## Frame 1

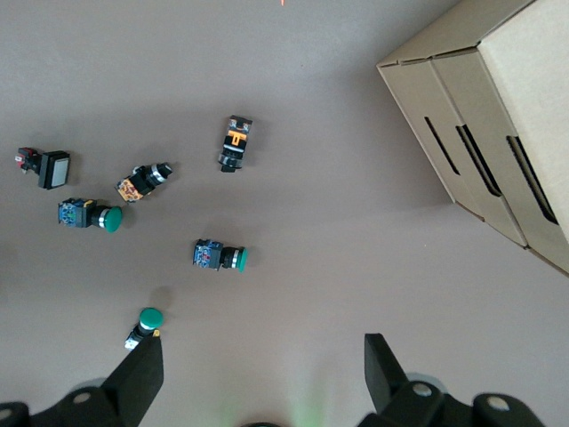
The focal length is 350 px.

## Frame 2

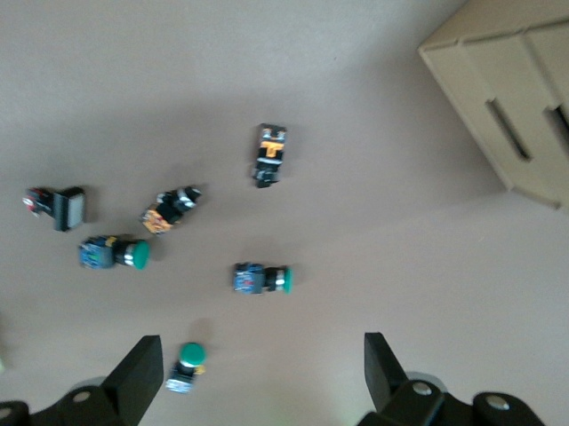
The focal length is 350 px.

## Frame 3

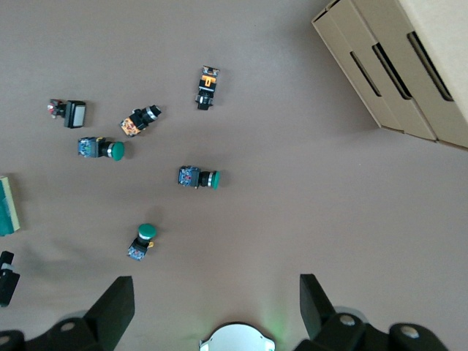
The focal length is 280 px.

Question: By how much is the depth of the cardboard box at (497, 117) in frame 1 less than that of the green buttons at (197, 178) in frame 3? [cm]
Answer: 30.2 centimeters

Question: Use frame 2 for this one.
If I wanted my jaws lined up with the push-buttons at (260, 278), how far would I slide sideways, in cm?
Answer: left 2.3 centimeters

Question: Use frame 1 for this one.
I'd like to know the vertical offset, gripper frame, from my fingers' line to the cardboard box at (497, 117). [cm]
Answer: up 12.2 centimeters

